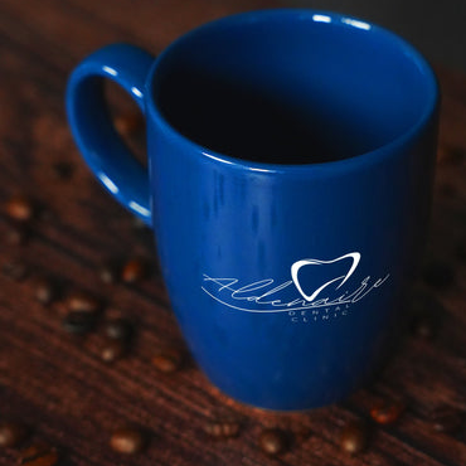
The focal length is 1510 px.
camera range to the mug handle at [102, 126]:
473 millimeters
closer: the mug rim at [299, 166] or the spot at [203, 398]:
the mug rim at [299, 166]
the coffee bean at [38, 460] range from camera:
457 millimeters
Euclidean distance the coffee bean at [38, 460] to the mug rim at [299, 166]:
130 millimeters
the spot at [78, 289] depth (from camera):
517 millimeters
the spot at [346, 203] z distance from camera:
409 millimeters
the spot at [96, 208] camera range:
550 millimeters
